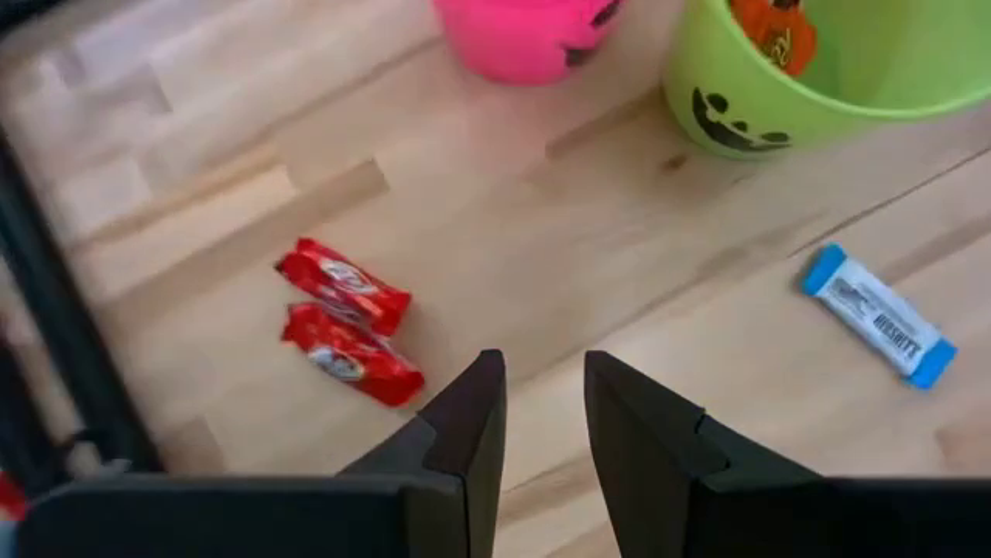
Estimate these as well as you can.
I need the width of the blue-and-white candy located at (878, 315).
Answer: 3.3 cm
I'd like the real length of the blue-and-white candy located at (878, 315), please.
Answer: 9.9 cm
